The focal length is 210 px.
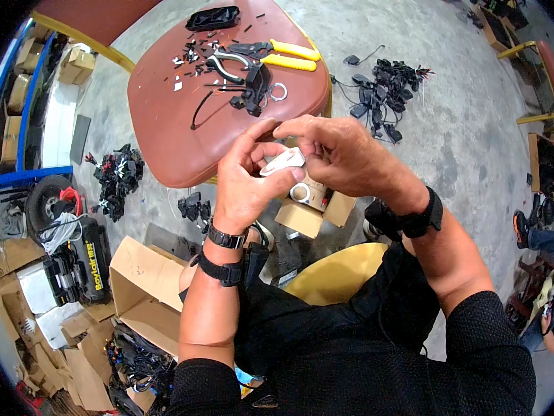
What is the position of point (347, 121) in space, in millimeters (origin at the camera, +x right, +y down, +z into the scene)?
(74, -91, 203)

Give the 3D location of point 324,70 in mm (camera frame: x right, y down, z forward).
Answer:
(74, -224, 287)

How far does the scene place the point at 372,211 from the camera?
0.907 ft

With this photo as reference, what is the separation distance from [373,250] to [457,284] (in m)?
0.315

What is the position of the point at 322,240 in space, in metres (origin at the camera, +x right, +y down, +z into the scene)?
(0.171, 0.120, 0.779)

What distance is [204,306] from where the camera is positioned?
26.7 centimetres

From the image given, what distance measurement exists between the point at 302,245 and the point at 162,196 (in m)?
0.660

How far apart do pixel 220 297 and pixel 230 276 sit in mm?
36

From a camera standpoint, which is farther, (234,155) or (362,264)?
(362,264)

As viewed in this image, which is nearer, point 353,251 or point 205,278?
point 205,278

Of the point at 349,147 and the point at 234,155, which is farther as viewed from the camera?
the point at 234,155

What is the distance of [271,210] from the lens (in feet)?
2.586

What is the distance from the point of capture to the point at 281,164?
0.285 meters

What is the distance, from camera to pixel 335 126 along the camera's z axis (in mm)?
197

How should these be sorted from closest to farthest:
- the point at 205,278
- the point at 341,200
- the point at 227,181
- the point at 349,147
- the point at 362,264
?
1. the point at 349,147
2. the point at 227,181
3. the point at 205,278
4. the point at 362,264
5. the point at 341,200

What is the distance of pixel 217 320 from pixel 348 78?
848 millimetres

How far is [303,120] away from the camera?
20.5 centimetres

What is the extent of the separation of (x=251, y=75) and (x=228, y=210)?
193 mm

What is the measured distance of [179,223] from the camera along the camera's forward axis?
89.4cm

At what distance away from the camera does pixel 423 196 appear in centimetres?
20.6

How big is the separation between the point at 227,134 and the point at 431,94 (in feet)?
2.800

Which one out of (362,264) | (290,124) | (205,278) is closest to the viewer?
(290,124)

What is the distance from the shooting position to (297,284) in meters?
0.550
